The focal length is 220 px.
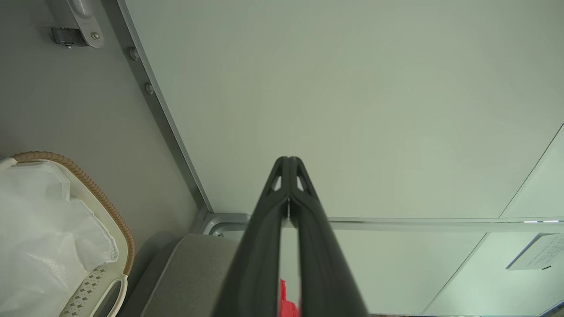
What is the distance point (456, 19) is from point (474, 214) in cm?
68.6

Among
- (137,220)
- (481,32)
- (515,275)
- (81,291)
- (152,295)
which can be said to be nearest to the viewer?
(81,291)

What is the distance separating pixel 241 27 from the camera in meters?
0.50

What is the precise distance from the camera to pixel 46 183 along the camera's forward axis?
0.998 ft

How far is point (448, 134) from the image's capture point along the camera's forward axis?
58.4 centimetres

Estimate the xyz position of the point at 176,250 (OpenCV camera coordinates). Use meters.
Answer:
(-0.318, 0.297, 0.632)

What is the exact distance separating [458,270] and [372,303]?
506 mm

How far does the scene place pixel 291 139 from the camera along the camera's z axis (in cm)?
66.0

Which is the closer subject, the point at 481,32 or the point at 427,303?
the point at 481,32

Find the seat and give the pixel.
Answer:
(190,273)

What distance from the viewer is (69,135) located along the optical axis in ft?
1.43

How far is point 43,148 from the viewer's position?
0.39 metres

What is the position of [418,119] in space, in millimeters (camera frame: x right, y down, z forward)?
(364, -87, 571)

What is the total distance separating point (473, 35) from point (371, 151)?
358 millimetres

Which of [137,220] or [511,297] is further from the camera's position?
[511,297]

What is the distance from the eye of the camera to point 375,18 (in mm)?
454

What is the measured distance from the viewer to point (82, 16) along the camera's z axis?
1.273 ft

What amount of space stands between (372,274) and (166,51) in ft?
4.12
